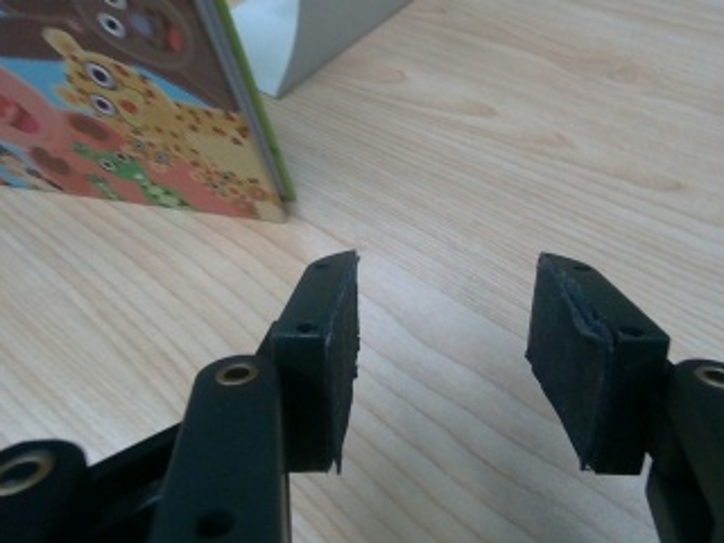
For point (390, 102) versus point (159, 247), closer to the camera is point (159, 247).
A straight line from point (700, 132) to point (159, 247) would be 23 centimeters long.
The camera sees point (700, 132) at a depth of 20 centimeters.
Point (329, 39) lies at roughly 25 centimeters from the camera.
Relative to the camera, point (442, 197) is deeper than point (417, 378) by 4 centimeters.
